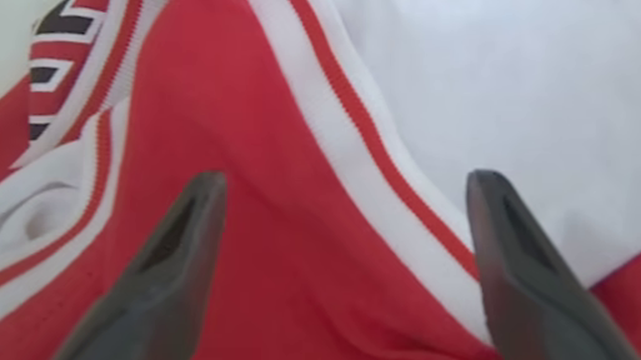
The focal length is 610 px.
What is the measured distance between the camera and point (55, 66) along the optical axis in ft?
0.550

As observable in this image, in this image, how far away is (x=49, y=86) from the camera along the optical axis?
16.6cm

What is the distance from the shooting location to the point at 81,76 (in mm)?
162

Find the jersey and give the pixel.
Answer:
(318, 293)

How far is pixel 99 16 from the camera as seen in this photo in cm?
16.7
